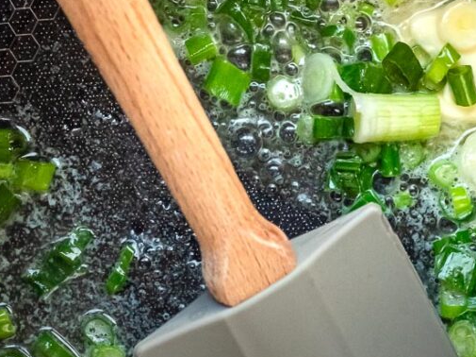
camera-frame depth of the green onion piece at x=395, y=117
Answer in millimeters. 543 millimeters
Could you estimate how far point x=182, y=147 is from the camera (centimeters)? 48.5 centimeters
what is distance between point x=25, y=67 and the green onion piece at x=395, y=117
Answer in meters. 0.105 meters
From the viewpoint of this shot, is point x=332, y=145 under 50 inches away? yes
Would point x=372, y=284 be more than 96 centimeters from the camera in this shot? no
